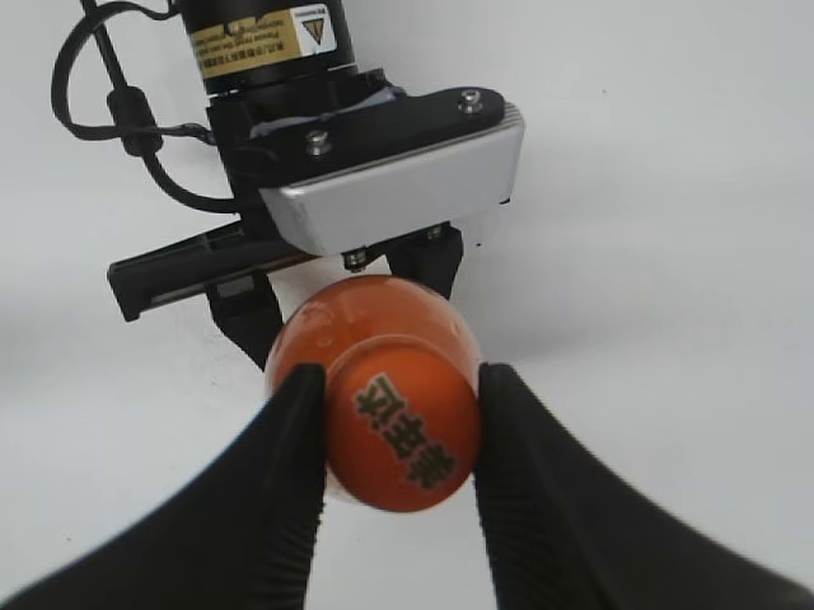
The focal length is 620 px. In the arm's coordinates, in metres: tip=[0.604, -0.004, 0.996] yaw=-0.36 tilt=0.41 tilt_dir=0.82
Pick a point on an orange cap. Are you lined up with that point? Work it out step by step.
Orange cap: pixel (405, 428)
Spot straight below the gripper: (404, 414)
Gap right in the image: about -0.001 m
Gap up in the image: about 0.001 m
Image right, in the arm's axes = (cos(yaw), sin(yaw)) = (cos(-0.36), sin(-0.36)) = (0.936, -0.352)
Image up, in the arm's axes = (-sin(yaw), cos(yaw)) = (0.352, 0.936)
Move = gap right * image right + gap up * image up = -0.001 * (0.936, -0.352) + 0.001 * (0.352, 0.936) = (-0.001, 0.001) m
New position = tip + move = (0.604, -0.004) + (-0.001, 0.001) = (0.603, -0.003) m
Length of the move = sqrt((-0.001)^2 + 0.001^2) = 0.001 m
Lined up (within 0.02 m)? 0.001 < 0.02, so yes
